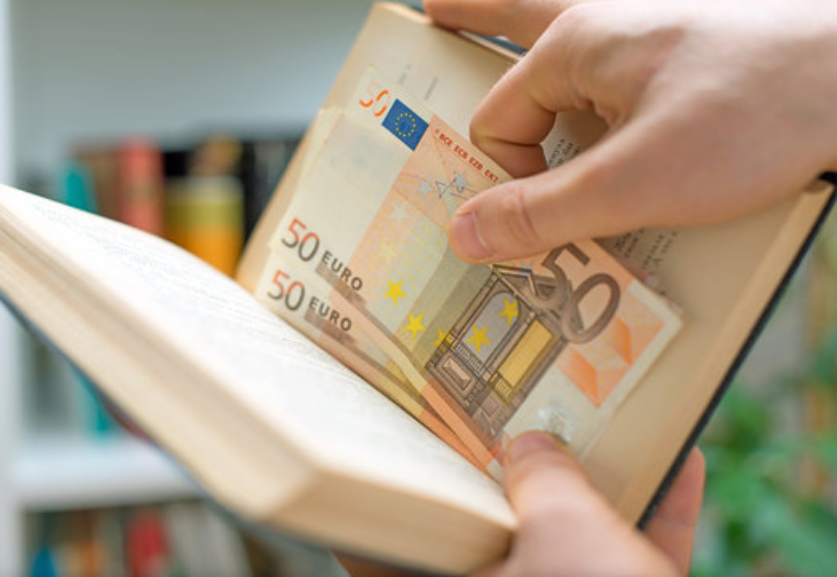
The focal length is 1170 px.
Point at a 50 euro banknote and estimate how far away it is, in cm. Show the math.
Position in the image: (456, 305)
Endpoints: (318, 157), (613, 411)
Size in pixels = √((613 - 318)² + (411 - 157)²) = 389 px
Actual size ≈ 13.6 cm
Depth = focal length · actual size / size in pixels = 1170 · 13.6 / 389 = 40.9 cm
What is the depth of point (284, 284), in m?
0.45
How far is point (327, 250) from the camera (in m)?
0.44
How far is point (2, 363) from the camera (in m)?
0.60
